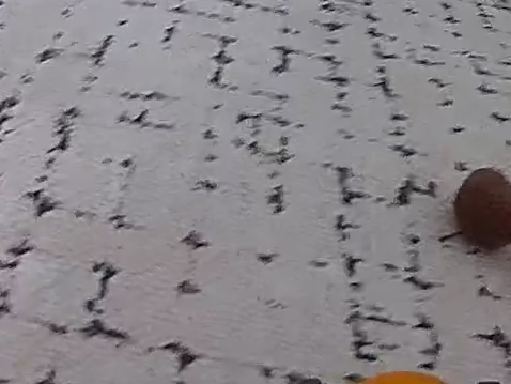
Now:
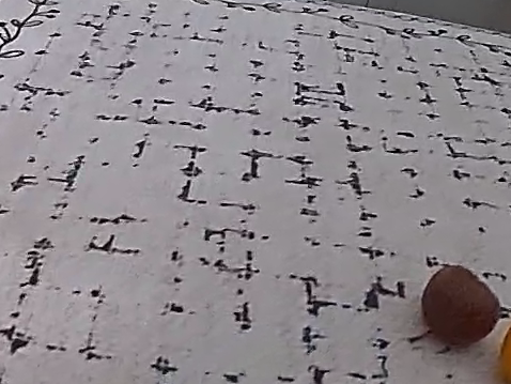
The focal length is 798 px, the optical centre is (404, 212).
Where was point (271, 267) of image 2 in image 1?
[305, 154]
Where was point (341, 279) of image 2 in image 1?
[375, 172]
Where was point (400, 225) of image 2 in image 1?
[430, 129]
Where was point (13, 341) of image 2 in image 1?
[39, 204]
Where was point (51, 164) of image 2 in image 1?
[79, 40]
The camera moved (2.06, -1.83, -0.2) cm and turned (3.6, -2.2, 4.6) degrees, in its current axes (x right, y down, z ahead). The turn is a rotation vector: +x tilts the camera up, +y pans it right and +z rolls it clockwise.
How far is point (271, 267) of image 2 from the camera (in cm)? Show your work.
In image 1: (305, 154)
Lens distortion: small
Without the rotation = (305, 154) rotated by (-3.6, 2.2, -4.6) degrees = (334, 211)
Parallax in x = 334 − 271 = 63 px
Pixels from centre = 334 − 404 = -70 px
Depth = (focal length × move right − pixels from centre × move ahead) / parallax = (798 × 2.06 − (-70) × (-0.2)) / 63 = (1643.88 − 14) / 63 = 1629.88 / 63 = 25.9 cm
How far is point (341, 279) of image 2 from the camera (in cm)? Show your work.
In image 1: (375, 172)
Lens distortion: small
Without the rotation = (375, 172) rotated by (-3.6, 2.2, -4.6) degrees = (405, 223)
Parallax in x = 405 − 341 = 64 px
Pixels from centre = 405 − 404 = 1 px
Depth = (focal length × move right − pixels from centre × move ahead) / parallax = (798 × 2.06 − 1 × (-0.2)) / 64 = (1643.88 − (-0.2)) / 64 = 1644.08 / 64 = 25.7 cm
